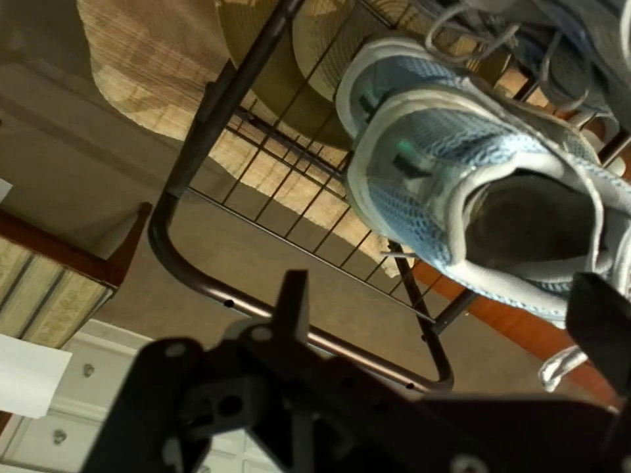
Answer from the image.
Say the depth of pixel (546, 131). ~0.32 m
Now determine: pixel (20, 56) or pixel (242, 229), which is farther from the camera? pixel (242, 229)
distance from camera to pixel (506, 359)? ~1.90 m
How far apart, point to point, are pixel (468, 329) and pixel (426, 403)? ~1.83 m
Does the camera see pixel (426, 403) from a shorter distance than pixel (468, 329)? yes
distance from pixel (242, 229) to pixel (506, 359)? ~1.17 m
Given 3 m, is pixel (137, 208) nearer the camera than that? yes
